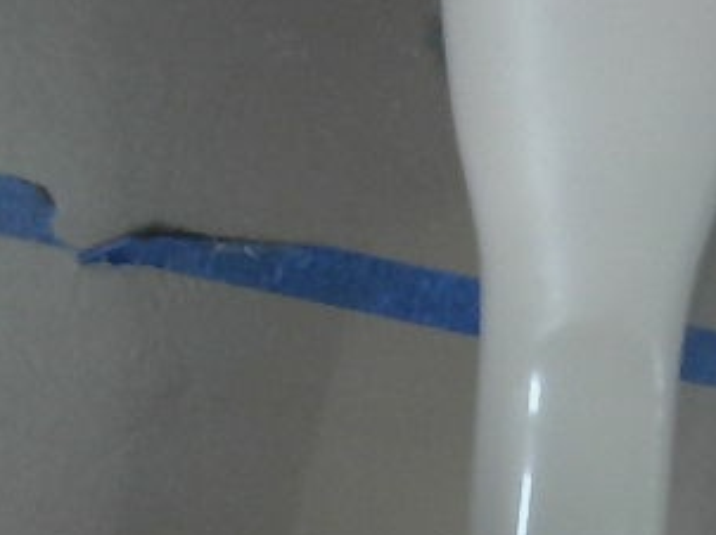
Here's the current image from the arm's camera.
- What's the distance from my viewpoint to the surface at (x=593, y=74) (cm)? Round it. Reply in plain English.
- 11 centimetres from the camera.
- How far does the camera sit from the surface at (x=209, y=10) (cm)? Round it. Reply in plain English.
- About 17 centimetres from the camera.
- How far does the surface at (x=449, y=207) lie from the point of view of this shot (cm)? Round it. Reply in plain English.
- That's 18 centimetres.
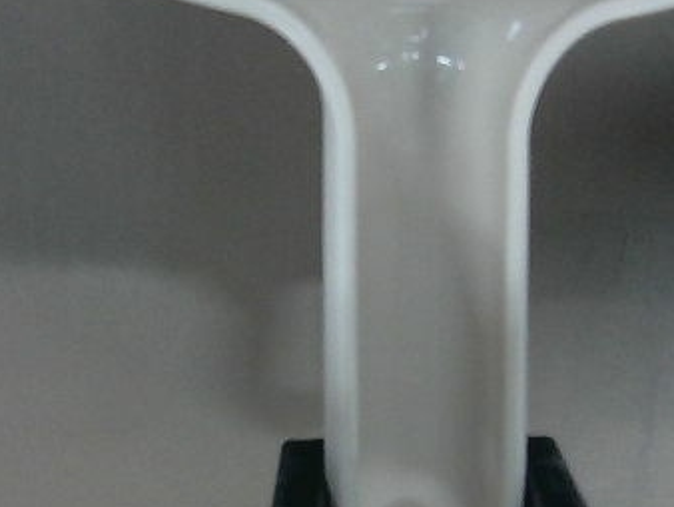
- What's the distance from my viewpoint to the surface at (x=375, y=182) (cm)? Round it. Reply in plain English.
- 15 centimetres from the camera.
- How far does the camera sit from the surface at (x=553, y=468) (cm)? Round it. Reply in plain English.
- About 14 centimetres from the camera.
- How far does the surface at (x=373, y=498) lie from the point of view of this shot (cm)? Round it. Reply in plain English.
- That's 15 centimetres.
